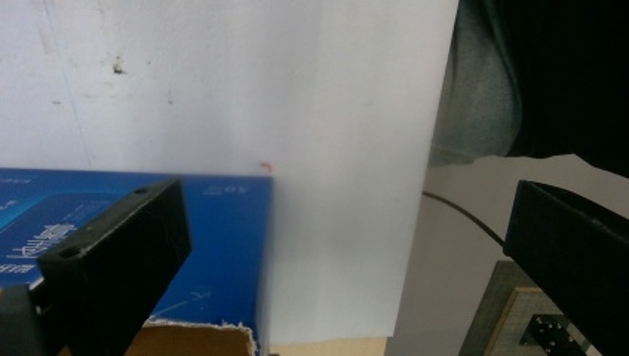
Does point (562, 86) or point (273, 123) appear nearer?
point (273, 123)

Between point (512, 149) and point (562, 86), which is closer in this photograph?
point (562, 86)

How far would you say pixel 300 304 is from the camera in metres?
0.35

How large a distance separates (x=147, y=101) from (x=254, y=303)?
188 millimetres

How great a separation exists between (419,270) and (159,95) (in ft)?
3.46

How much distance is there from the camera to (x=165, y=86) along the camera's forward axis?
0.25m

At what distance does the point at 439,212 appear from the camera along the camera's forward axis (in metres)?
1.01

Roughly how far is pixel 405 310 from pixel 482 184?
54.0 cm

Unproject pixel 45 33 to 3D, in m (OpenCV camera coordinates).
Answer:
(-0.195, -0.105, 0.231)

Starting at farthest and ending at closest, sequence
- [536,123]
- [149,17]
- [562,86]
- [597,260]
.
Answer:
1. [536,123]
2. [562,86]
3. [149,17]
4. [597,260]

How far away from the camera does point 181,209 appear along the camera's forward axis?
0.09 m

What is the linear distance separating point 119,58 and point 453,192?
0.95 meters

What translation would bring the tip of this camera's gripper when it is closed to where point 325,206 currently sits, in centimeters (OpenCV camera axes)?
(0.1, 1.9, 19.1)

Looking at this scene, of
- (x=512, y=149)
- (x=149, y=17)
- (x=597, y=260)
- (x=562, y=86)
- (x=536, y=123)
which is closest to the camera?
(x=597, y=260)

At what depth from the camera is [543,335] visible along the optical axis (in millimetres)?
1225

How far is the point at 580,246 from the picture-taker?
0.07 m

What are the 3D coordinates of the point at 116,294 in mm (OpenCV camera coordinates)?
(-40, 24, 65)

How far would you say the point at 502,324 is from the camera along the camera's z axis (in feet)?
4.05

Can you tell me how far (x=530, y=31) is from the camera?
317 millimetres

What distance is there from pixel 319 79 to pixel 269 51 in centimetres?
4.4

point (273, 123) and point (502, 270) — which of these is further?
point (502, 270)

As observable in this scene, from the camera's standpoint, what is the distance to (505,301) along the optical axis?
1.21 meters

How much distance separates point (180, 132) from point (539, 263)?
0.847 feet

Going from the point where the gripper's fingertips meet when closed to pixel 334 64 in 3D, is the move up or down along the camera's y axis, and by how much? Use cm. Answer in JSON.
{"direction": "up", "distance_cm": 9.7}

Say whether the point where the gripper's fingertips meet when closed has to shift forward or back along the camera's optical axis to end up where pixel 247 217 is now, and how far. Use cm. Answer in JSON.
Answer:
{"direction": "forward", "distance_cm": 11.3}

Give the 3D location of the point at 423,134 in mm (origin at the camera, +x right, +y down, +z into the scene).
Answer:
(94, -38, 280)

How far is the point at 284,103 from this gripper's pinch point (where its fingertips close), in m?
0.17
